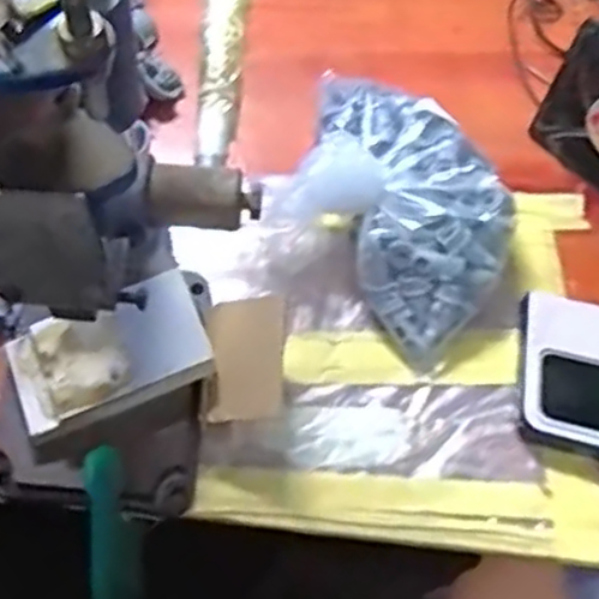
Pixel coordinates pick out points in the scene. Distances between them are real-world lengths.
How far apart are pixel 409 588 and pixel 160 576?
0.496 ft

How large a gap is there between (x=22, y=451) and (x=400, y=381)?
225 millimetres

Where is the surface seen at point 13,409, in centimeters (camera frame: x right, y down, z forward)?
(-16.3, 6.3, 45.1)

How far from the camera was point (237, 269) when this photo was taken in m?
0.529

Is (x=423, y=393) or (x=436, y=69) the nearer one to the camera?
(x=423, y=393)

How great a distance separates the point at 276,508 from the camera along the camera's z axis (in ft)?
1.557

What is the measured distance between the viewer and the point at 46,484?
1.451 feet

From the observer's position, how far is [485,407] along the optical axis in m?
0.507

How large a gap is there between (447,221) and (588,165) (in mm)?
148

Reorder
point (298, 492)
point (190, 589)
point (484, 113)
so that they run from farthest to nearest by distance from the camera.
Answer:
point (484, 113), point (190, 589), point (298, 492)

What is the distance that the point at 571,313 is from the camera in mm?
517

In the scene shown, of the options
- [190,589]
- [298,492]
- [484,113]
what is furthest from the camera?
[484,113]

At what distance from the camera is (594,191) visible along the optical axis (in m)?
0.584

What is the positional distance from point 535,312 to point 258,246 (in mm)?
173

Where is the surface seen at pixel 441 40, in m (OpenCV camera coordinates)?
(0.115, -0.211, 0.645)

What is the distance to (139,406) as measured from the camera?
46.0cm

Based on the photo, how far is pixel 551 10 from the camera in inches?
25.91

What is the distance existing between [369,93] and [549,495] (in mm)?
269

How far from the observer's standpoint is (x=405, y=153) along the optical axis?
1.699ft

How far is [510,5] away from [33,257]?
0.492 metres

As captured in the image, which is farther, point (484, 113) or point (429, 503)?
point (484, 113)

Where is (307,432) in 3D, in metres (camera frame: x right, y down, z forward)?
(0.003, 0.076, 0.489)

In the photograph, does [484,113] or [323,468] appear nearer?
[323,468]
